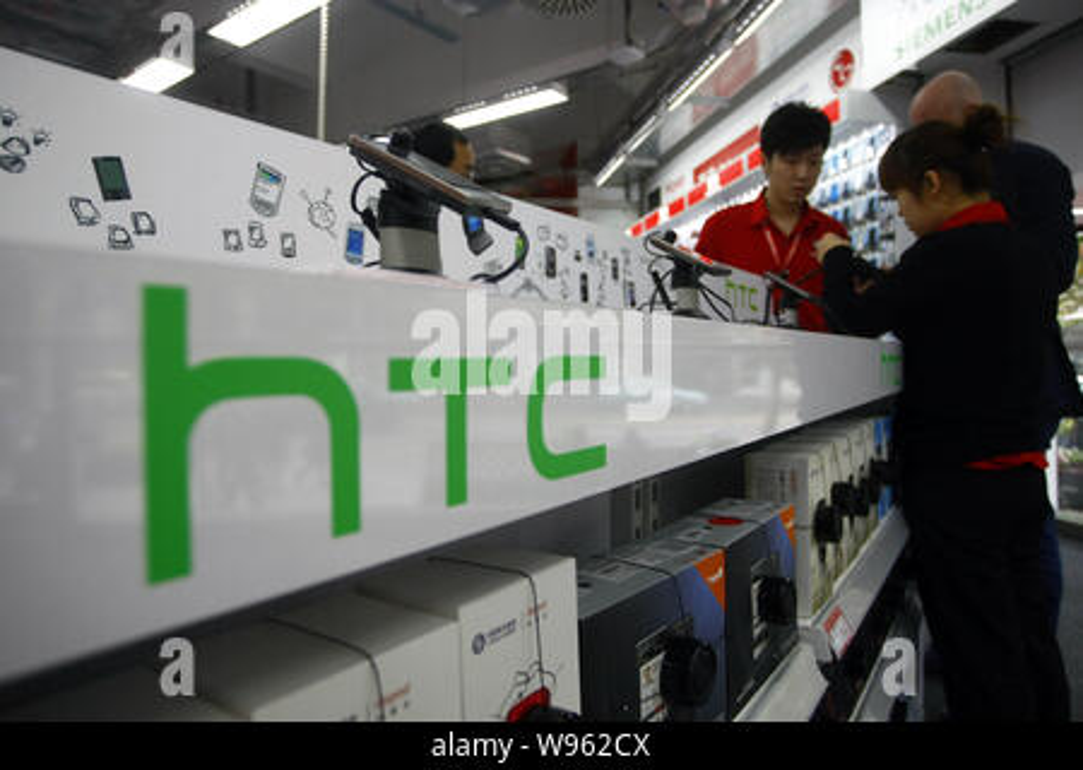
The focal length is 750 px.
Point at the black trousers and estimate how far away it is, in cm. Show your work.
Location: (987, 590)
Edge pixels: (959, 470), (1016, 718)
Size in pixels = sqrt((1016 - 959)^2 + (718 - 470)^2) = 254 px
Real size ≈ 61.9 cm
Depth = focal length * real size / size in pixels = 750 * 61.9 / 254 = 182.8 cm
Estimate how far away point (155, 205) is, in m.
1.996
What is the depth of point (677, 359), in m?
0.829
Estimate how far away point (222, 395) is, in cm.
53.1
